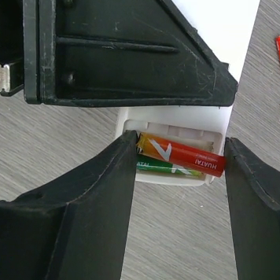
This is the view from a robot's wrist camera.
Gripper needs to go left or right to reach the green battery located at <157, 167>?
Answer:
left
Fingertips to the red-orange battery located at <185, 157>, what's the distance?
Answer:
0.9 centimetres
